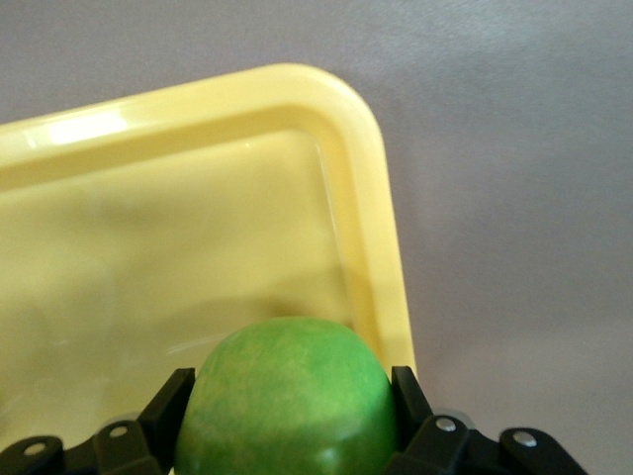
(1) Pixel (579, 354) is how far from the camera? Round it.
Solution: It's roughly 9 inches from the lens.
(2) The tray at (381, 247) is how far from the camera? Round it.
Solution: It's roughly 6 inches from the lens.
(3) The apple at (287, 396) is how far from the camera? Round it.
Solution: It's roughly 5 inches from the lens.
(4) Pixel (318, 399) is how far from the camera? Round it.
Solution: It's roughly 5 inches from the lens.
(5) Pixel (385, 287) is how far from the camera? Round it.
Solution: It's roughly 6 inches from the lens.
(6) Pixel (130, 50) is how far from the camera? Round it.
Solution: It's roughly 6 inches from the lens.
